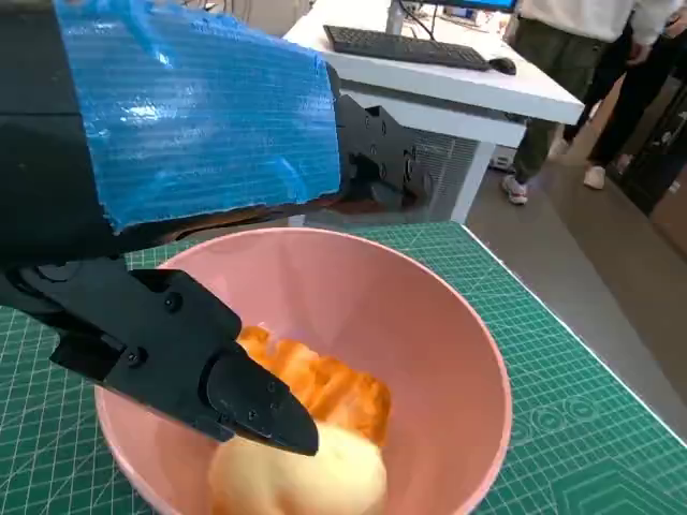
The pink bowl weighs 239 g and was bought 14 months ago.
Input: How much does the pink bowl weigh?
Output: 239 g
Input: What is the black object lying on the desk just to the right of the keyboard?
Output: It is a computer mouse.
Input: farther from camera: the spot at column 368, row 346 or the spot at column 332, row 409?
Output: the spot at column 368, row 346
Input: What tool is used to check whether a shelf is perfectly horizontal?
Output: A spirit level
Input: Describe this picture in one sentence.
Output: A black robot gripper with blue tape on it reaches over a pink bowl holding bread-like items on a green cutting mat, with a desk and people standing in the background.
